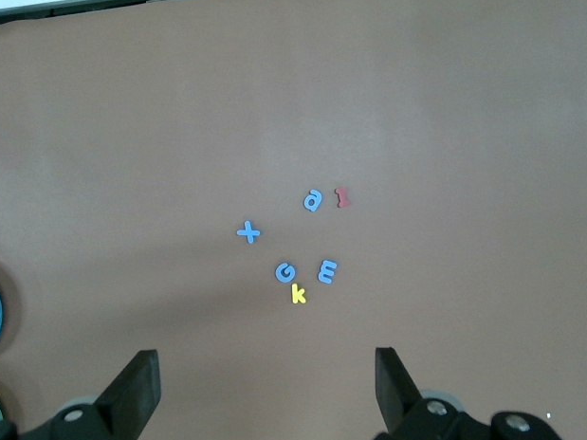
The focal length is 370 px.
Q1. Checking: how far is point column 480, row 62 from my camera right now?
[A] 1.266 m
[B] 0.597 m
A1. [B]

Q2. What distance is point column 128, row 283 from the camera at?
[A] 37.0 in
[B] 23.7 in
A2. [B]

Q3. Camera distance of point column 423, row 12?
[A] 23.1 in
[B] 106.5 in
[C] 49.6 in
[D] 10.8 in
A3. [A]

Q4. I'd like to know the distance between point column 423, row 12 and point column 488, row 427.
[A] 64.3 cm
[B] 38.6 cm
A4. [A]

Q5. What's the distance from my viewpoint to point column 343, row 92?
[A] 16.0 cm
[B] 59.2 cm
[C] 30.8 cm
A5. [B]

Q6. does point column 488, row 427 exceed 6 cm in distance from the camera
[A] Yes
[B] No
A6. [A]

